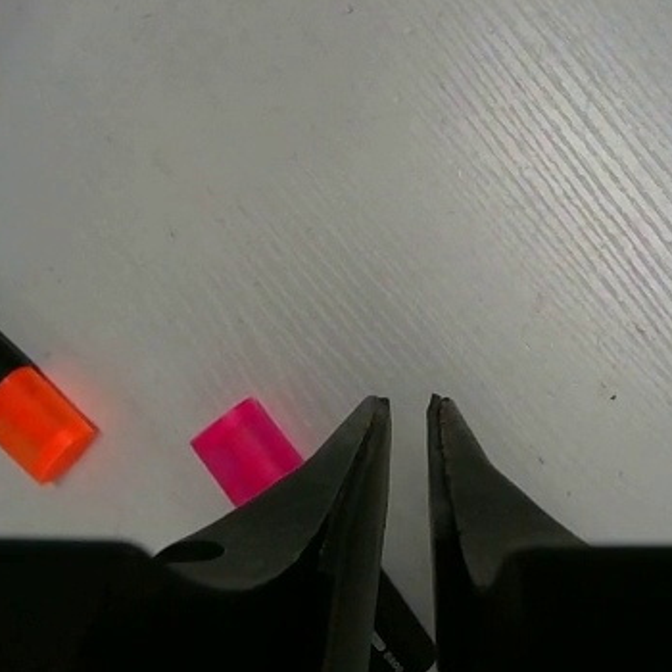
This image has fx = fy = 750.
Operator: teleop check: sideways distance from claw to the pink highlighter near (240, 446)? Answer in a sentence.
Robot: Laterally, the pink highlighter near (240, 446) lies away from the gripper tips by 2 in to the left.
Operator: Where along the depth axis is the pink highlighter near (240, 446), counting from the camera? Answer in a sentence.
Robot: The range from the camera to the pink highlighter near (240, 446) is 9 in.
